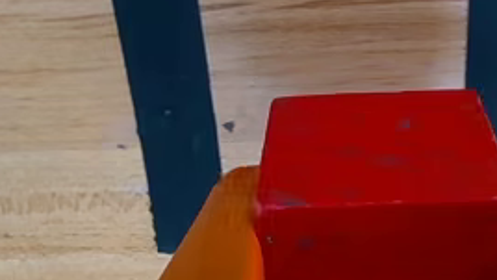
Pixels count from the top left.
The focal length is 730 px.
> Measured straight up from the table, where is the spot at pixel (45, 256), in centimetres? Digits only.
0.0
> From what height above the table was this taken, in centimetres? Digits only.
16.4
